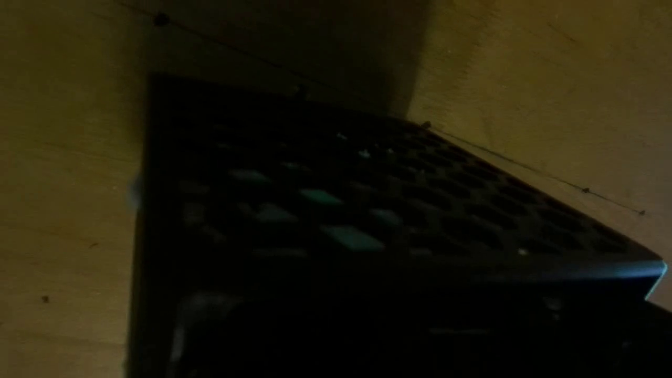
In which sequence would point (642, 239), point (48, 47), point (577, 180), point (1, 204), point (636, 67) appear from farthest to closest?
point (642, 239), point (577, 180), point (636, 67), point (1, 204), point (48, 47)

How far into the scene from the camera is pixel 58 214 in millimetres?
197

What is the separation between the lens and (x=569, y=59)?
9.19 inches

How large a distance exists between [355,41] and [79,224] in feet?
0.57

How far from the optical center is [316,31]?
7.53 inches

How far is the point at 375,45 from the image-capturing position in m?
0.20

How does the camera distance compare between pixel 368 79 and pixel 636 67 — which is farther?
pixel 636 67

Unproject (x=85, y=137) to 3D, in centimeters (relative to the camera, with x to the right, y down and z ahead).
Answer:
(-12.2, -2.6, 18.6)

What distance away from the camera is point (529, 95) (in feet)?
0.78

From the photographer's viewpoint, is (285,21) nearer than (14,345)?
Yes

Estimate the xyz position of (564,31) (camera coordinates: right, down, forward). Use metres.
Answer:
(0.132, -0.093, 0.224)

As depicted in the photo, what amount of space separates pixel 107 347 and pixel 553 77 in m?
0.32

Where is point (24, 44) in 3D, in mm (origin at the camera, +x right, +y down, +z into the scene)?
(-134, -63, 165)

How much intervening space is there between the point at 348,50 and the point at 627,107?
0.20m

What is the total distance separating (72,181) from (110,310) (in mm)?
82

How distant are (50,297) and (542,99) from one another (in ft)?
1.02

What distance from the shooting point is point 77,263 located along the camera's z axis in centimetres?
21.0

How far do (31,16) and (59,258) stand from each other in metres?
0.12

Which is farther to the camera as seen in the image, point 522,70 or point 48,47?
point 522,70

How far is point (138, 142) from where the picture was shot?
193 mm

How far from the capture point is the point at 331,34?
0.635ft

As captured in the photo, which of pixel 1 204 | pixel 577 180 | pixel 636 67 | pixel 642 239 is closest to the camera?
pixel 1 204

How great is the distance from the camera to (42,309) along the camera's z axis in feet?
0.71
